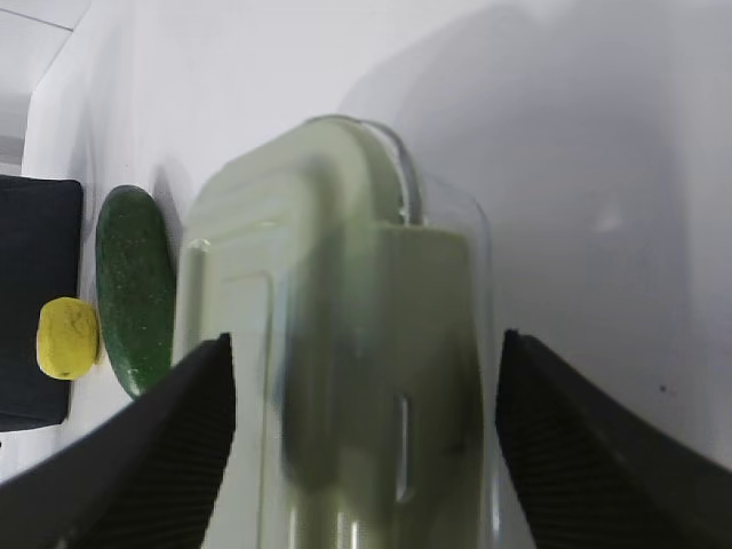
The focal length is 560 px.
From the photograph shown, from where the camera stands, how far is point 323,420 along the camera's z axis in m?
0.109

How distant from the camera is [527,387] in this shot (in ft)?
0.330

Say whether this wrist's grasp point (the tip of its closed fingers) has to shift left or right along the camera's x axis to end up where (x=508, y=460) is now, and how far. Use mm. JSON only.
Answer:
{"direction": "right", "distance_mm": 29}

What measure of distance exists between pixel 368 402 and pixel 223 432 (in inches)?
1.20

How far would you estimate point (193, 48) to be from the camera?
1.182 ft

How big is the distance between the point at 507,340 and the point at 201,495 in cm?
6.4

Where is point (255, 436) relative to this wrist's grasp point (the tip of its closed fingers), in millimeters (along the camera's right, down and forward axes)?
(-25, 16, 8)

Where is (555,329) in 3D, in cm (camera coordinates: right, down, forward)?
(4.6, 1.9, 14.0)

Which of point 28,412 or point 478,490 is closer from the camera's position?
point 478,490

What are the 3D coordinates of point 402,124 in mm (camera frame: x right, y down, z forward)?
(11, -45, 193)

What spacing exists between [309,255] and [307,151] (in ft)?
0.082

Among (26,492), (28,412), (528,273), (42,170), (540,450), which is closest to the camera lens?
(26,492)

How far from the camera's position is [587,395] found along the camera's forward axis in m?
0.091

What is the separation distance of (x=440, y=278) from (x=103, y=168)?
47.8 cm

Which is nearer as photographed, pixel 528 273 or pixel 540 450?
pixel 540 450

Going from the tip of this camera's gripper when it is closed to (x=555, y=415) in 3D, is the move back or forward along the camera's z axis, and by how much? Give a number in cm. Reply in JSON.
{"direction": "back", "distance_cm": 3.2}

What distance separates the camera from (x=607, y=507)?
0.072 meters

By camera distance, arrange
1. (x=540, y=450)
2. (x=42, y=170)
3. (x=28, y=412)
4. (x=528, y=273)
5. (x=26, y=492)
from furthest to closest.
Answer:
(x=42, y=170) > (x=28, y=412) > (x=528, y=273) > (x=540, y=450) > (x=26, y=492)

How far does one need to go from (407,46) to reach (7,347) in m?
0.448

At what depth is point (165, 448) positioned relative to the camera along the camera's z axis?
0.083 m

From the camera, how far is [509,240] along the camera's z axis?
0.500 ft

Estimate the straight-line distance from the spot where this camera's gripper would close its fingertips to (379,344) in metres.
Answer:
0.019

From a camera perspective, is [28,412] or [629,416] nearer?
[629,416]

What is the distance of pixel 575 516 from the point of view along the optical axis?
3.23 inches

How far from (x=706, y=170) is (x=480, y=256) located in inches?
2.33

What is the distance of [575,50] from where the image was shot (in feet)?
0.469

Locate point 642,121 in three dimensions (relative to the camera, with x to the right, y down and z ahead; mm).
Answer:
(62, -30, 128)
